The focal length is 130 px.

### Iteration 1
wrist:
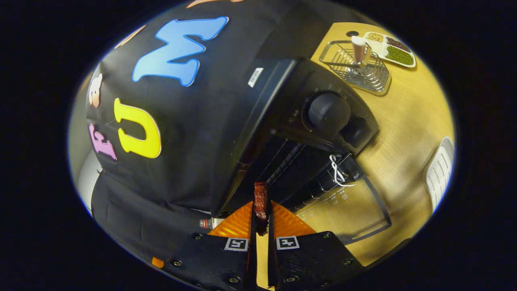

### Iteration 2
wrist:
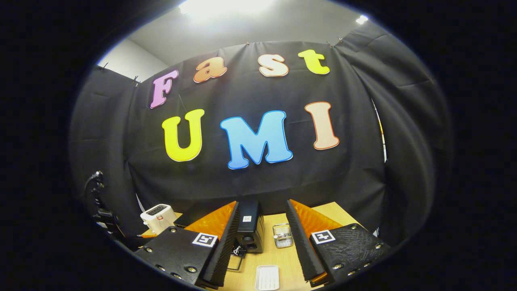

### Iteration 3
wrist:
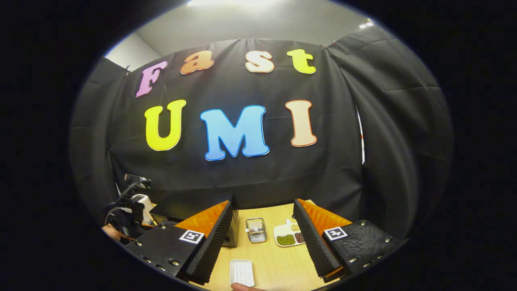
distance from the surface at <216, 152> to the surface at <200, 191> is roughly 27 centimetres
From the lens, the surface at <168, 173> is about 60 centimetres away.
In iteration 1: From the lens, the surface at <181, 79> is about 31 centimetres away.
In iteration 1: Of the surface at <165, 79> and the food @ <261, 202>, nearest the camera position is the food @ <261, 202>.
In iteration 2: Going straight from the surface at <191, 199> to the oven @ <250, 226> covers 50 centimetres.
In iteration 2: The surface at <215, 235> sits 7 centimetres from the camera.
